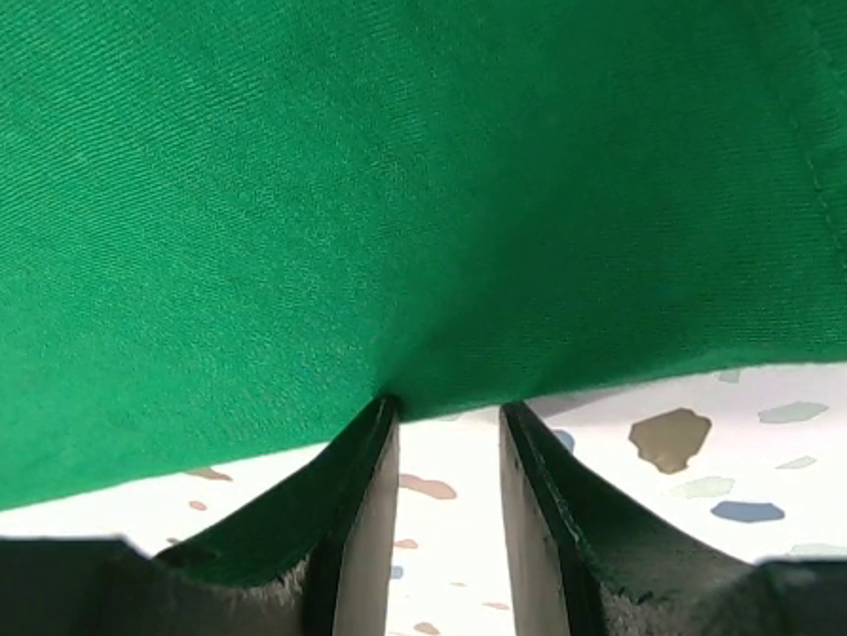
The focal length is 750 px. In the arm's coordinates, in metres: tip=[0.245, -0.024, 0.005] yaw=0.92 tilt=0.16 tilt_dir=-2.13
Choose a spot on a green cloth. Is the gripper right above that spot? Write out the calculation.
Green cloth: pixel (225, 150)
Going straight down, the gripper lands at: (446, 415)
Offset right in the image: about -0.027 m
Offset up in the image: about 0.066 m
Image right, in the arm's axes = (cos(yaw), sin(yaw)) = (cos(0.92), sin(0.92)) = (0.606, 0.796)
Image up, in the arm's axes = (-sin(yaw), cos(yaw)) = (-0.796, 0.606)
Move = offset right * image right + offset up * image up = -0.027 * (0.606, 0.796) + 0.066 * (-0.796, 0.606) = (-0.069, 0.019) m
New position = tip + move = (0.245, -0.024) + (-0.069, 0.019) = (0.176, -0.005) m
Length of the move = sqrt((-0.069)^2 + 0.019^2) = 0.072 m
Lined up (within 0.02 m)? 0.072 >= 0.02, so no
